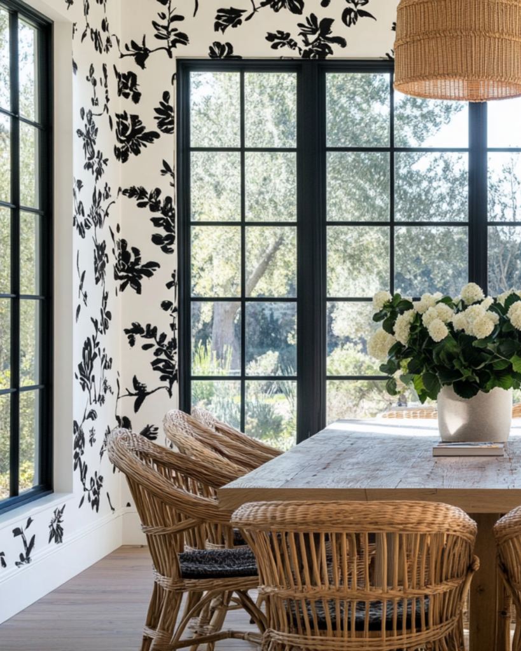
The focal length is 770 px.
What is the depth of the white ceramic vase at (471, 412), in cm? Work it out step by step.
Edge pixels: (437, 413), (512, 413)
True size: about 25.9 cm
Size in pixels = 512 - 437 = 75 px
Distance = focal length * true size / size in pixels = 770 * 25.9 / 75 = 265.9 cm
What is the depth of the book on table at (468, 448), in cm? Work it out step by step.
Edge pixels: (432, 449), (503, 448)
True size: about 23.1 cm
Size in pixels = sqrt((503 - 432)^2 + (449 - 448)^2) = 71 px
Distance = focal length * true size / size in pixels = 770 * 23.1 / 71 = 250.5 cm
